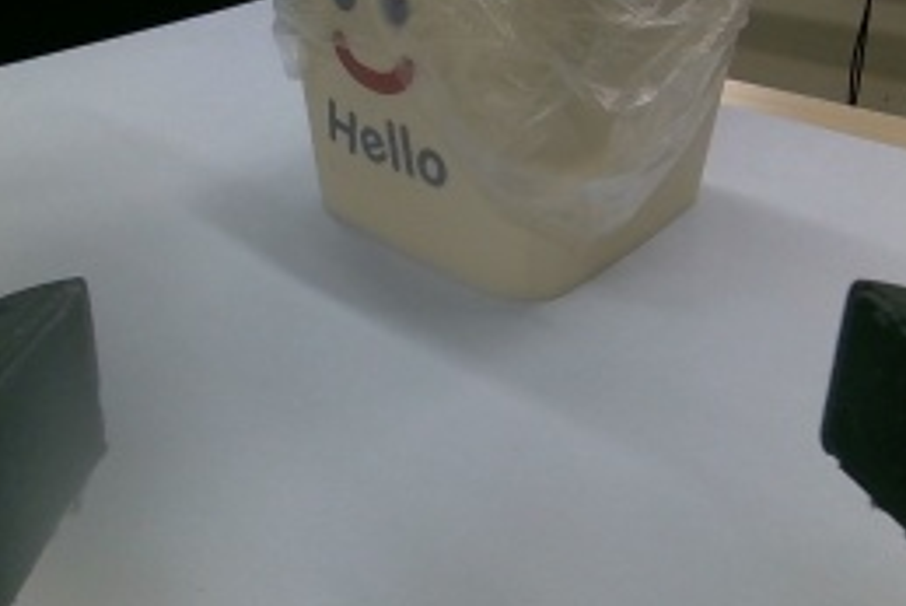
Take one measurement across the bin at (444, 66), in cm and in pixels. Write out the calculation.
Actual span ≈ 17.3 cm
Endpoints: (288, 66), (725, 66)
Span in the image = 725 - 288 = 437 px
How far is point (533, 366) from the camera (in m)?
0.26
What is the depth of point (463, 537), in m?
0.20
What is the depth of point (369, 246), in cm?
32.8
